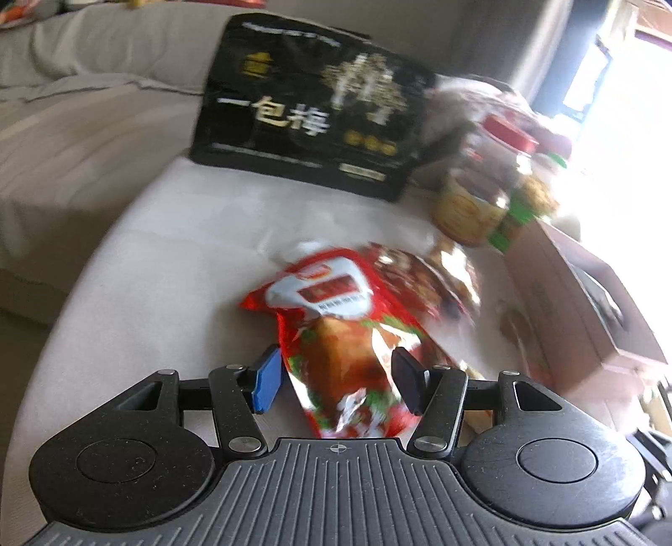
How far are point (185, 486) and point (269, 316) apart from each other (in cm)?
14.3

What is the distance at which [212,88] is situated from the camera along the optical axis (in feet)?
0.81

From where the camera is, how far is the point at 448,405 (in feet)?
0.24

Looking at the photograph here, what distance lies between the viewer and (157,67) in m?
0.65

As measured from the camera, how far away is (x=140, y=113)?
483mm

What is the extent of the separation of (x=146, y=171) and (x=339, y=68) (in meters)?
0.30

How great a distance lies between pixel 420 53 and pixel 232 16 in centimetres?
94.7

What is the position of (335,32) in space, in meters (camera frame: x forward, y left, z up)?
(0.243, 0.001, 0.243)

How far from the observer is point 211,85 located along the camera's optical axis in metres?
0.24

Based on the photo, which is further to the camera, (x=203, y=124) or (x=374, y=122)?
(x=374, y=122)

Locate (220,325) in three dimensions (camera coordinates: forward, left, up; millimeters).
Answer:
(170, 66, -28)

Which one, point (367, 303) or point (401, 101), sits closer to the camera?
point (367, 303)

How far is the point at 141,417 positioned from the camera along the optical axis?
0.202ft

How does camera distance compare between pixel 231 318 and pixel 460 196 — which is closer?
pixel 231 318

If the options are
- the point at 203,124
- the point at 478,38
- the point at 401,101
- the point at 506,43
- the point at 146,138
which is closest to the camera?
the point at 203,124

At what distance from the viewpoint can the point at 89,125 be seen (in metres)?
0.40

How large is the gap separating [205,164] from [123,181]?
17.8 cm

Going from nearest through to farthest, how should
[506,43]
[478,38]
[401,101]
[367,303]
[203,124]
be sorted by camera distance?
[367,303] → [203,124] → [401,101] → [506,43] → [478,38]

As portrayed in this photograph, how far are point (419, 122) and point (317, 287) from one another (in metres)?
0.25

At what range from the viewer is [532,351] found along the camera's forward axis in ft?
0.79

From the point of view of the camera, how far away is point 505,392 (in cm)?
7.6

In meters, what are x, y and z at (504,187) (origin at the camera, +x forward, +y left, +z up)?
(0.307, -0.189, 0.100)
